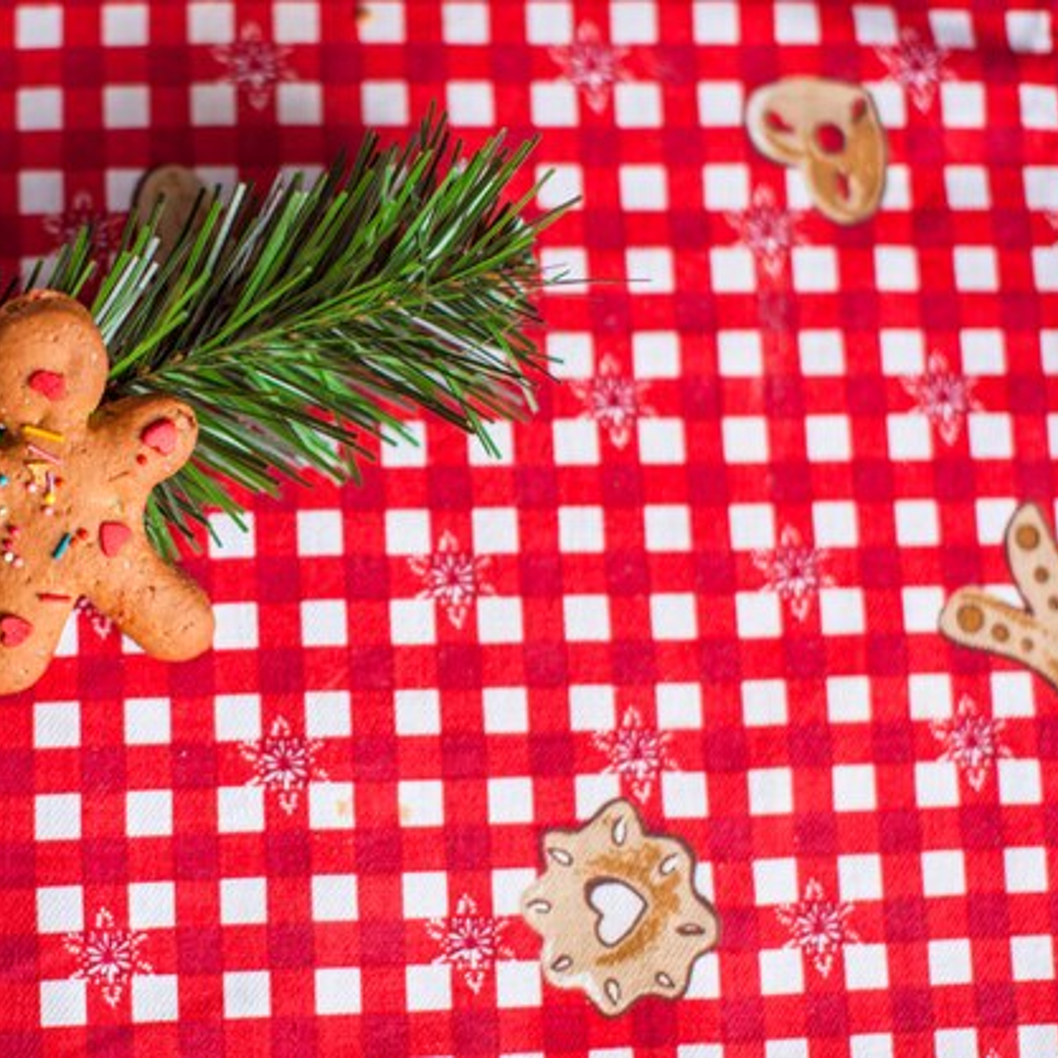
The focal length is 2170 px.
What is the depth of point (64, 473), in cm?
50.9
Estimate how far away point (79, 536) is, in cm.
51.5
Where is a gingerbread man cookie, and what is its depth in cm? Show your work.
Position in the image: (59, 501)
Endpoints: (49, 293), (49, 663)
Span in the image = 663 - 293 = 370 px
Physical span ≈ 8.7 cm
Distance from the camera = focal length × physical span / span in the image = 2170 × 8.7 / 370 = 51.0 cm
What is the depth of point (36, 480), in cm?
50.8
